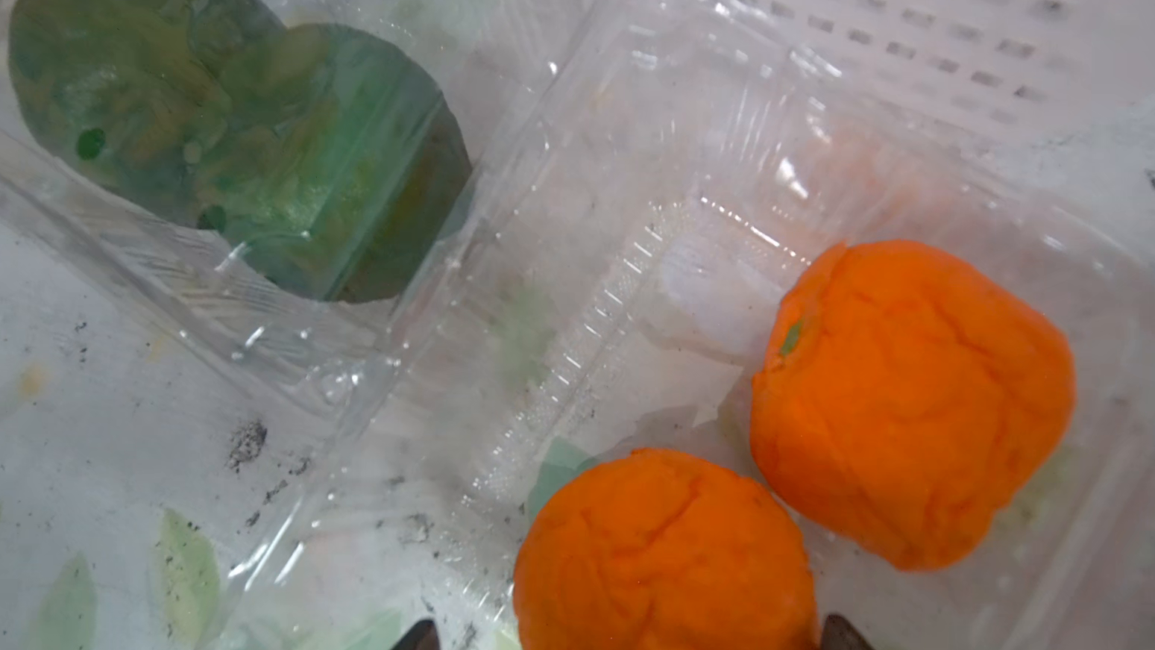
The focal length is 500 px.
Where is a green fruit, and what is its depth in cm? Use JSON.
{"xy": [133, 24], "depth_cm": 13.0}
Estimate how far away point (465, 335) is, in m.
0.17
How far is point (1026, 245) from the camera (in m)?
0.15
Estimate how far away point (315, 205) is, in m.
0.13
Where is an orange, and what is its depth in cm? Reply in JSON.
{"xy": [665, 602], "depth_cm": 9.7}
